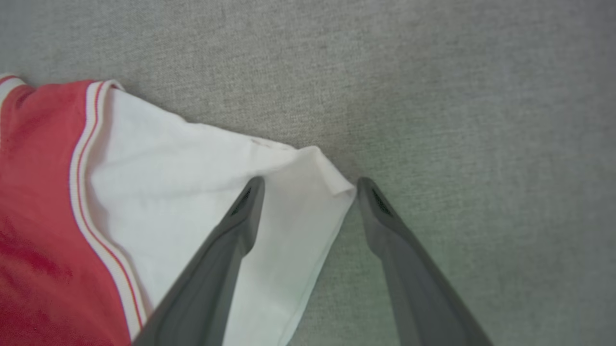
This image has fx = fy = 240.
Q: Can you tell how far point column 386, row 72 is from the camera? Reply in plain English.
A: I'd estimate 10 cm.
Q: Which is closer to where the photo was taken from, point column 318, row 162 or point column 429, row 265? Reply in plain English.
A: That would be point column 429, row 265.
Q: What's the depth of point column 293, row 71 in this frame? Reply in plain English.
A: 11 cm or so.
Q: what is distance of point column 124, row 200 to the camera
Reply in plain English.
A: Point column 124, row 200 sits about 11 cm away.
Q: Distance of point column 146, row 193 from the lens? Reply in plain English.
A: 11 cm or so.
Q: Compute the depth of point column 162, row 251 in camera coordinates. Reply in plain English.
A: The depth is 11 cm.
